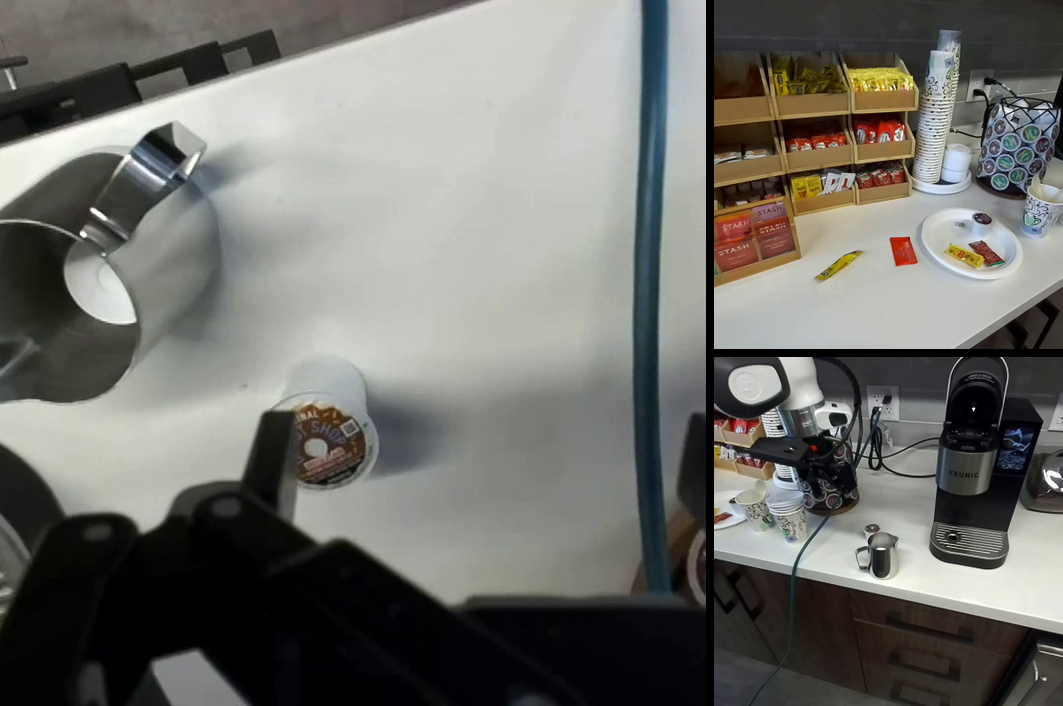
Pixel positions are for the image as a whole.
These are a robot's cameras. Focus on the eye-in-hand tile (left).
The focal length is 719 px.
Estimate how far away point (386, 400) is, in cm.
33.5
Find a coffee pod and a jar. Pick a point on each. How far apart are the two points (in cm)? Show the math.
Coffee pod: pixel (330, 446), depth ≈ 29.3 cm
Jar: pixel (175, 251), depth ≈ 25.8 cm
Gap across the image ≈ 9.2 cm
Depth gap = 29.3 − 25.8 = 3.5 cm
Distance = √(gap across the image² + depth gap²) = √(9.2² + 3.5²) = 9.8 cm
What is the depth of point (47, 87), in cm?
39.8
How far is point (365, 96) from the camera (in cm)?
27.6
